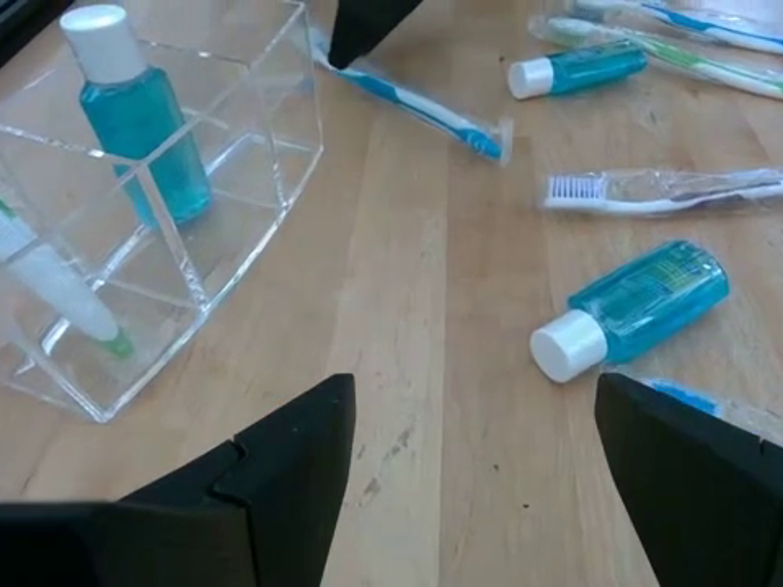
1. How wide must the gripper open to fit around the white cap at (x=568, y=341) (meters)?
0.027 m
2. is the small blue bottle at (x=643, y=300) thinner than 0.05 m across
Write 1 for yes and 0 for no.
1
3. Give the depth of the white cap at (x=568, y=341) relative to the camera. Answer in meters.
0.197 m
